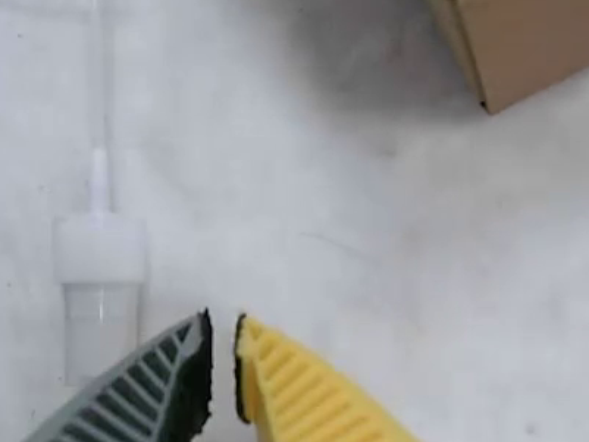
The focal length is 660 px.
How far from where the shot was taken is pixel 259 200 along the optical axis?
0.575ft

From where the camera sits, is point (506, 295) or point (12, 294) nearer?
point (506, 295)

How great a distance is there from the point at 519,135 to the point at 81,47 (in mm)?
137

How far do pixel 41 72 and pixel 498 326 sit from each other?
16.2 cm

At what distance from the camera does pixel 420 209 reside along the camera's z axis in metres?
0.158

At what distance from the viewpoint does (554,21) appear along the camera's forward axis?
0.123 meters

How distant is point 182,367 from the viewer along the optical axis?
115 millimetres

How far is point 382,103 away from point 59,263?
105mm

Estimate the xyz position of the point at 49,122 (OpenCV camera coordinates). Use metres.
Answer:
(-0.079, -0.032, 0.212)

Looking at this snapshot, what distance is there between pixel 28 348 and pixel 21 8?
11.6 centimetres

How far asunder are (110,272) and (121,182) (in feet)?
0.089

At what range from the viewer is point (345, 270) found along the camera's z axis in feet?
0.534

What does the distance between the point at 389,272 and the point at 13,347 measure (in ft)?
0.397

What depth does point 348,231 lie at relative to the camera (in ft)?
0.539

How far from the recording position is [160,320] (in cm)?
18.1

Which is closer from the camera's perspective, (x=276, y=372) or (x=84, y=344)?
(x=276, y=372)

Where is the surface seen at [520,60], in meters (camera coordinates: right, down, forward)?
(0.044, -0.031, 0.133)

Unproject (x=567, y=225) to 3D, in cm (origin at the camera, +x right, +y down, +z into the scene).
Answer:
(5.7, 0.1, 14.3)

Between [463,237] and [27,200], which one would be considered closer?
[463,237]

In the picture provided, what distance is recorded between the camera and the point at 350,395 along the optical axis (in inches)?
4.35

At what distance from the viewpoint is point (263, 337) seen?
12.7cm
